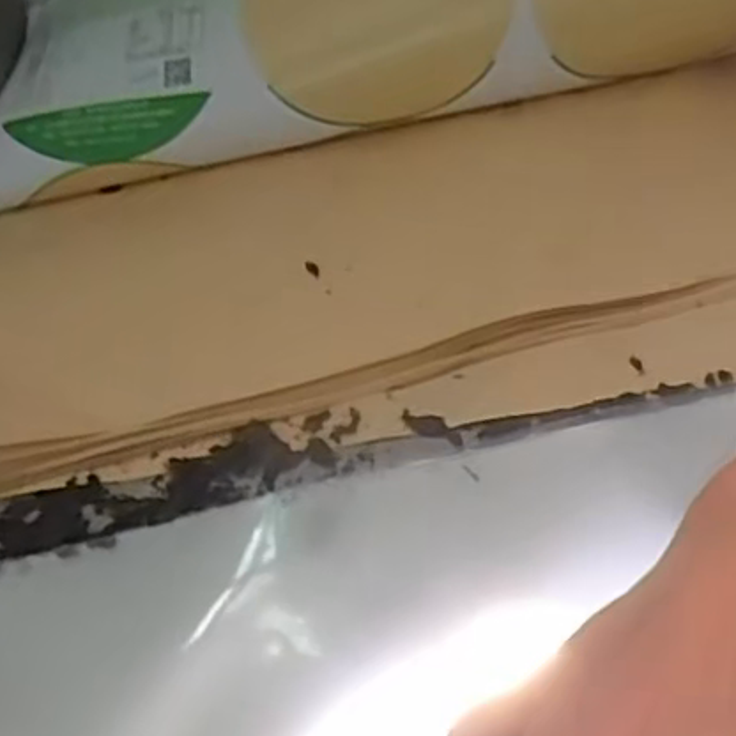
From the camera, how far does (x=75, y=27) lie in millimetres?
636

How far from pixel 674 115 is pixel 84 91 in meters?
0.34

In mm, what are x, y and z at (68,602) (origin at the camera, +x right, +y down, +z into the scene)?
(-133, 105, 472)

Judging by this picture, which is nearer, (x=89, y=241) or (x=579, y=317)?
(x=579, y=317)

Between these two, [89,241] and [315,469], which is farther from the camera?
[89,241]

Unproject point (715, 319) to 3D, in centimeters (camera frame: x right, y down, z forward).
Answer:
(17.5, -2.4, 51.6)

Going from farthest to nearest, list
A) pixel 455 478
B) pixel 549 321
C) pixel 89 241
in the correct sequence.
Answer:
pixel 89 241 > pixel 549 321 > pixel 455 478

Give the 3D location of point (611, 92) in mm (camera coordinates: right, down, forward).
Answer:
(146, -164, 620)

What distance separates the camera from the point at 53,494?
20.07 inches

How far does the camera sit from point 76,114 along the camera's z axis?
1.964 ft

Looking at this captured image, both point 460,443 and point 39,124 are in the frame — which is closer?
point 460,443

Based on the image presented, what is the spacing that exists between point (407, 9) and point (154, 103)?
15.3 cm

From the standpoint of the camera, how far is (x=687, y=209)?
1.945ft

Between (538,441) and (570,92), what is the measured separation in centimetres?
25.2

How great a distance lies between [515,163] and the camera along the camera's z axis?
618 millimetres

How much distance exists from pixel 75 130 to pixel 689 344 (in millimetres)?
356

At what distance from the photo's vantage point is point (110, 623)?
0.47 m

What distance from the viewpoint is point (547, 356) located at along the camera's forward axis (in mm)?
511

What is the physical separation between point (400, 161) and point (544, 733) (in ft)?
1.34

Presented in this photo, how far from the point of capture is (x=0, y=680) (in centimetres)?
46.2

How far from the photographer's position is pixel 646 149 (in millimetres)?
610

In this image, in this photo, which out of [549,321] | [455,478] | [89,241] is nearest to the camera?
[455,478]

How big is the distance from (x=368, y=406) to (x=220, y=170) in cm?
18.8
